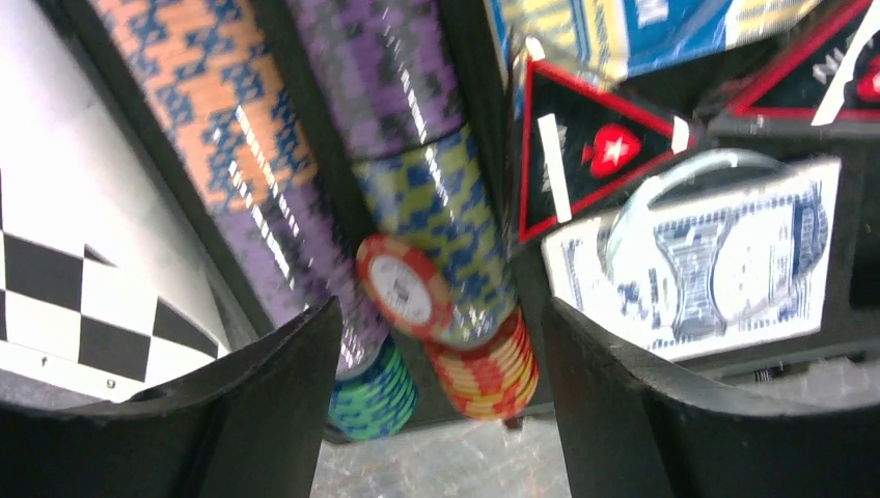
The red poker chip seen at column 402, row 279, left or right of the fingertips, and how much (meters)? -> left 0.012
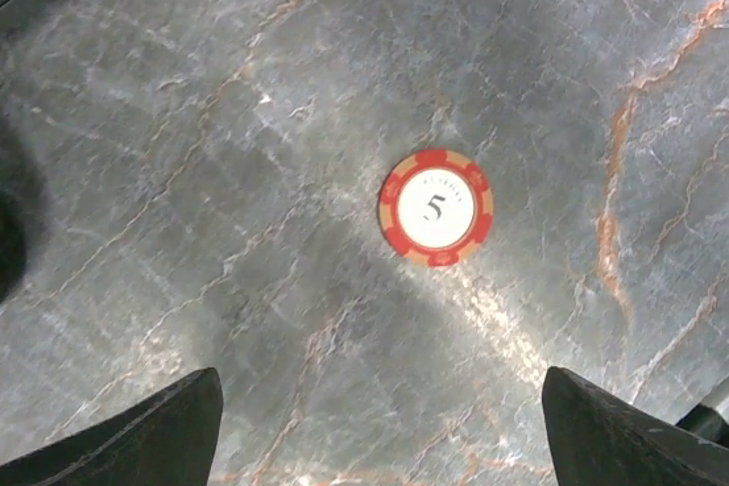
The red poker chip seen at column 435, row 195, left or right of the fingertips, and how much (meters)? -> right 0.018
